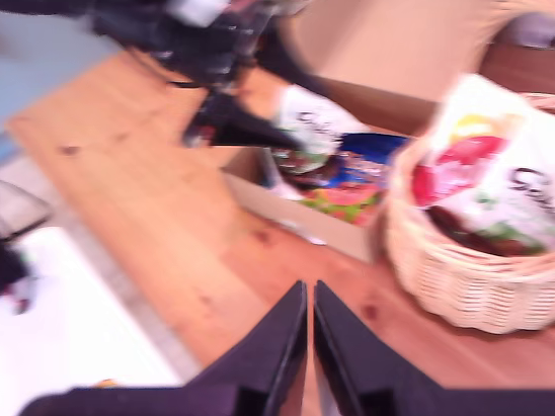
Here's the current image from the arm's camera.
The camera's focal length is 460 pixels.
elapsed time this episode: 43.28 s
Question: The spot at pixel (33, 46) nearer to the lens than the spot at pixel (378, 48)?
Answer: no

Question: what is distance of the basket near (478, 276) to the camera
Answer in cm.
Answer: 33 centimeters

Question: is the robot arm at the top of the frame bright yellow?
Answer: No, the arm at the top is black.

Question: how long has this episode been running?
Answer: 43.28 s

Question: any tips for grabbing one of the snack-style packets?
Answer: Pinch it gently by a top edge, since the packaging looks soft and could crumple or slip.

Question: i need the depth for the spot at pixel (259, 48)
Answer in cm.
Answer: 42 centimeters

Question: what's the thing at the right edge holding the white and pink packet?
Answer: a light wicker basket

